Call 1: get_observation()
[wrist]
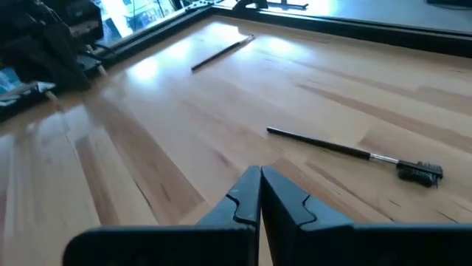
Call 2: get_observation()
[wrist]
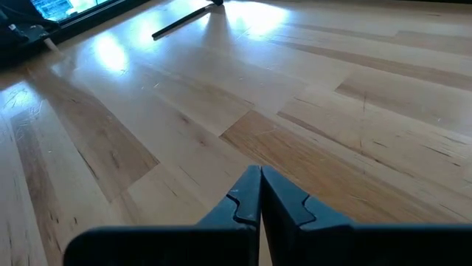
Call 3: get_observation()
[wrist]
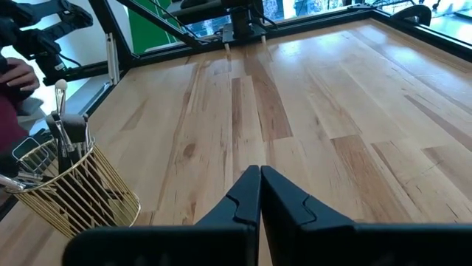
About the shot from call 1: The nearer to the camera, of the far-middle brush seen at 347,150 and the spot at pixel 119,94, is the far-middle brush seen at 347,150.
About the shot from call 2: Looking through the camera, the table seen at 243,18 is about 13.7 inches away.
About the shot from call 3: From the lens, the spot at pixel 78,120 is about 8.8 inches away.
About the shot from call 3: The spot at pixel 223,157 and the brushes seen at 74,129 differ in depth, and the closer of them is the brushes seen at 74,129.
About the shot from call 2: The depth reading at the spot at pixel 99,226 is 6.1 inches.
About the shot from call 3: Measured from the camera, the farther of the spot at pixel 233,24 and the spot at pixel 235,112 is the spot at pixel 233,24.
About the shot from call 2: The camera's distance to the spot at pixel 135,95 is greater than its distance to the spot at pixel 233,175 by 3.9 inches.
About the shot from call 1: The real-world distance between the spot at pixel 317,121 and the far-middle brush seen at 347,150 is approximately 2.0 inches.
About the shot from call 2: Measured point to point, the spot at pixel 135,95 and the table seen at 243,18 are 7.6 inches apart.
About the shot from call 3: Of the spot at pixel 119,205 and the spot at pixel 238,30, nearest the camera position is the spot at pixel 119,205.
